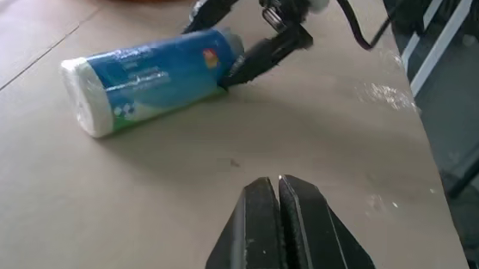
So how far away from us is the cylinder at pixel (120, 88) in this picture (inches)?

9.4

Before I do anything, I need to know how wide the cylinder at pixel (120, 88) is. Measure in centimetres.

5.3

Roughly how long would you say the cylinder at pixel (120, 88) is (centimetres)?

12.9

